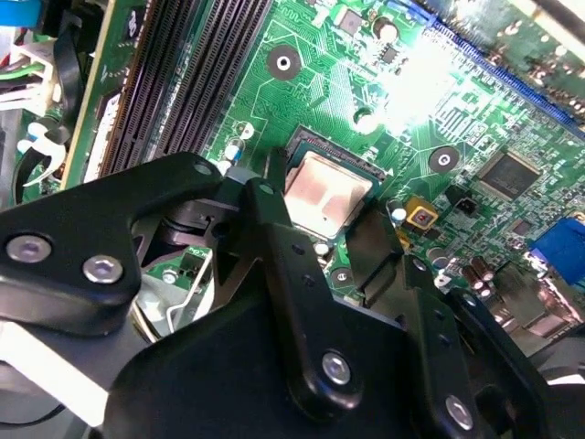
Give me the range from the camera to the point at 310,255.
~3.5 in
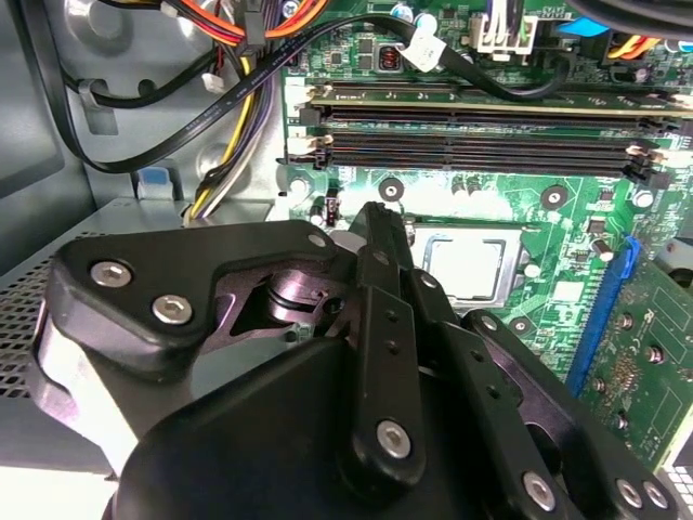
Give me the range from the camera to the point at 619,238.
~8.0 in
